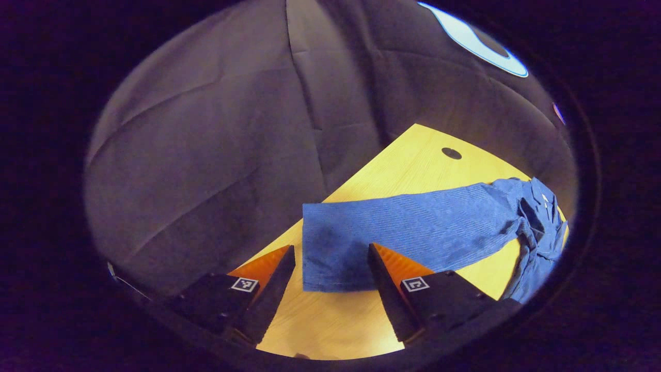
the spot at (329,128) distance to camera: 58.0 cm
farthest of the spot at (236,170) and the spot at (347,312): The spot at (236,170)
dist the spot at (236,170) to the spot at (396,98): 59.1 cm
the spot at (396,98) depth (from camera): 44.0 cm
